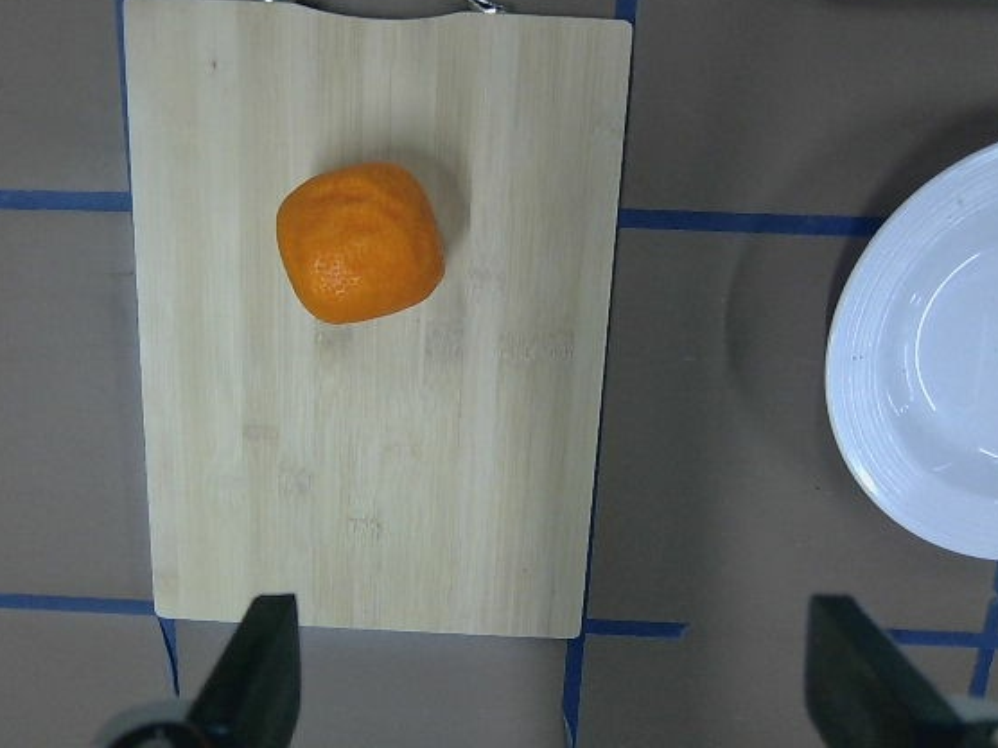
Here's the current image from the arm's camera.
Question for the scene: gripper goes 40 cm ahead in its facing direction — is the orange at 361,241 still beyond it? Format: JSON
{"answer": false}

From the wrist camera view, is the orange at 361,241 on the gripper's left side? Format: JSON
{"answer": true}

